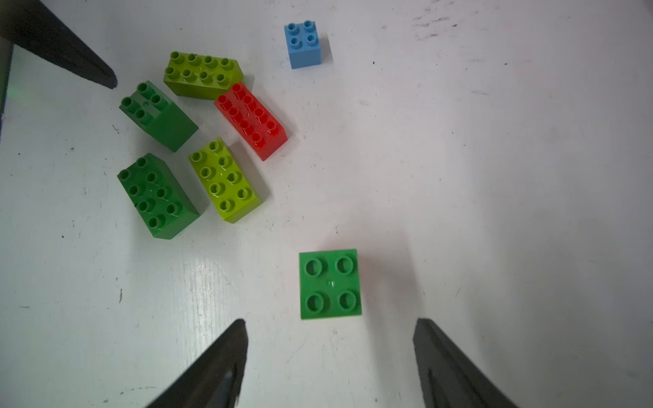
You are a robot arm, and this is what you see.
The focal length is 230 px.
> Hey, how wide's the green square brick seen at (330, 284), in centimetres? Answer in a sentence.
The green square brick seen at (330, 284) is approximately 3.2 cm in width.
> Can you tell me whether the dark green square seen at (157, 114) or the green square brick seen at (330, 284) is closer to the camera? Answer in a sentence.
In this photo, of the dark green square seen at (157, 114) and the green square brick seen at (330, 284), the one closer to the camera is the green square brick.
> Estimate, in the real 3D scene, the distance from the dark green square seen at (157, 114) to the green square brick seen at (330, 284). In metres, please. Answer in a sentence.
A straight line from the dark green square seen at (157, 114) to the green square brick seen at (330, 284) would be 0.191 m long.
